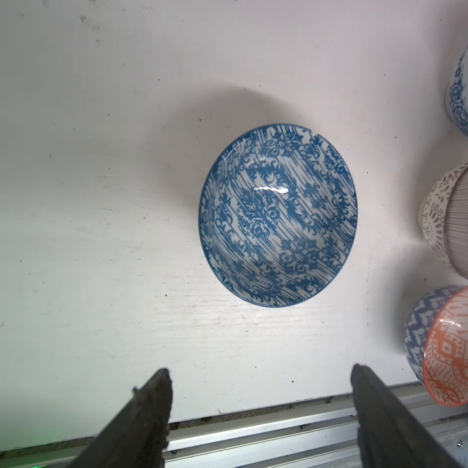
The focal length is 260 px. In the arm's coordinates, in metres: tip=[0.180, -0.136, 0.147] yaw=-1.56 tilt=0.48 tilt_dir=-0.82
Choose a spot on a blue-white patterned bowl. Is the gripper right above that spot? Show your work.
Blue-white patterned bowl: pixel (279, 210)
Where the gripper would land: (207, 269)
Gap right in the image ~ 0.063 m
Gap up in the image ~ 0.046 m
Image right, in the arm's axes = (cos(yaw), sin(yaw)) = (cos(-1.56), sin(-1.56)) = (0.011, -1.000)
Image up, in the arm's axes = (-sin(yaw), cos(yaw)) = (1.000, 0.011)
Move = gap right * image right + gap up * image up = 0.063 * (0.011, -1.000) + 0.046 * (1.000, 0.011) = (0.047, -0.062) m
Target = tip + move = (0.180, -0.136) + (0.047, -0.062) = (0.227, -0.198) m
Distance to move = sqrt(0.047**2 + (-0.062)**2) = 0.078 m
Lined up (within 0.02 m)? 0.078 >= 0.02, so no
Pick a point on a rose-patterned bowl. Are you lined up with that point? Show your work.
Rose-patterned bowl: pixel (456, 322)
Where the gripper would land: (207, 269)
Gap right in the image ~ 0.281 m
Gap up in the image ~ -0.082 m
Image right, in the arm's axes = (cos(yaw), sin(yaw)) = (cos(-1.56), sin(-1.56)) = (0.011, -1.000)
Image up, in the arm's axes = (-sin(yaw), cos(yaw)) = (1.000, 0.011)
Move = gap right * image right + gap up * image up = 0.281 * (0.011, -1.000) + (-0.082) * (1.000, 0.011) = (-0.079, -0.282) m
Target = tip + move = (0.180, -0.136) + (-0.079, -0.282) = (0.101, -0.418) m
Distance to move = sqrt((-0.079)**2 + (-0.282)**2) = 0.293 m
Lined up (within 0.02 m)? 0.293 >= 0.02, so no
